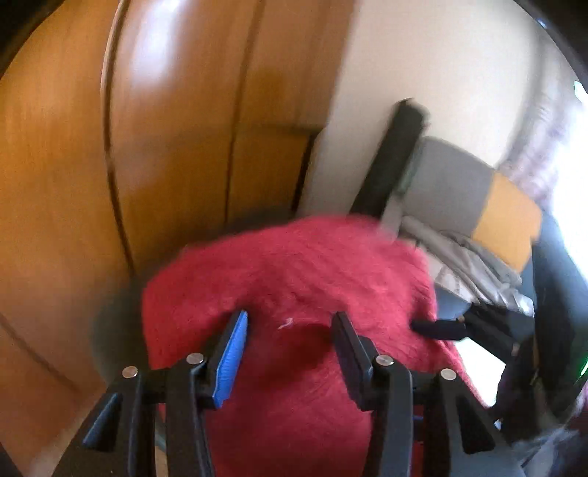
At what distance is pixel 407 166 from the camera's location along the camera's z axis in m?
0.821

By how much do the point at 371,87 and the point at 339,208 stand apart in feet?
2.335

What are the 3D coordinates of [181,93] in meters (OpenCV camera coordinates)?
(-0.230, -0.346, 0.349)

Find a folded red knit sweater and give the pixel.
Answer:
(294, 286)

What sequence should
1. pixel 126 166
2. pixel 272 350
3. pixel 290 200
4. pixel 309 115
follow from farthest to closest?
pixel 290 200, pixel 309 115, pixel 126 166, pixel 272 350

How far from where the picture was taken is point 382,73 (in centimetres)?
76.2

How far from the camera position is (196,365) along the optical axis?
0.071 metres

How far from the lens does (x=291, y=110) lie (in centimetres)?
69.5

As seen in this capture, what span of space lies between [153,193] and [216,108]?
0.256 metres

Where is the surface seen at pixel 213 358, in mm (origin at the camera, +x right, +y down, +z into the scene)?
(-29, 40, 77)

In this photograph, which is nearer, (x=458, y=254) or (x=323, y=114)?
(x=458, y=254)

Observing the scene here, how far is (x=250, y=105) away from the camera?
533 mm

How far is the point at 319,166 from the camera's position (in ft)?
3.952

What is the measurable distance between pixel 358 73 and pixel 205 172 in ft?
3.073

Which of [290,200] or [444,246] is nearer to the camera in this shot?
[444,246]

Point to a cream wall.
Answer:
(423, 55)

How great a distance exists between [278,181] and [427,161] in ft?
2.090

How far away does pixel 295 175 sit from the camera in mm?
930

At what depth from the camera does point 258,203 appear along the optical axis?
80.4 cm
